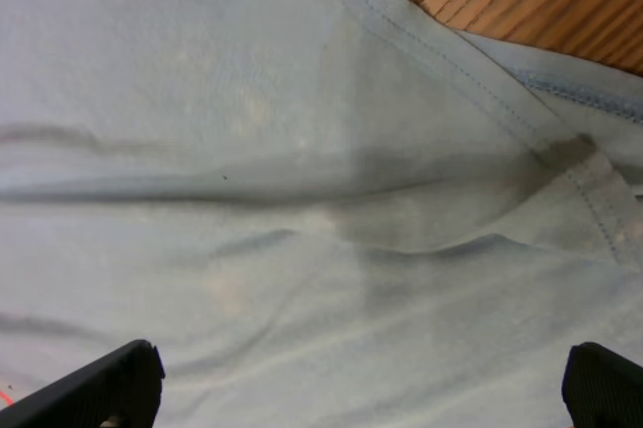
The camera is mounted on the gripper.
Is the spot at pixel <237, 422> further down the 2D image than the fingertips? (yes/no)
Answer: Yes.
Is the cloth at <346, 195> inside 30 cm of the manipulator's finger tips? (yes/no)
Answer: Yes.
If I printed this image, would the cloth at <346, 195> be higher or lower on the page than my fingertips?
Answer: Higher.
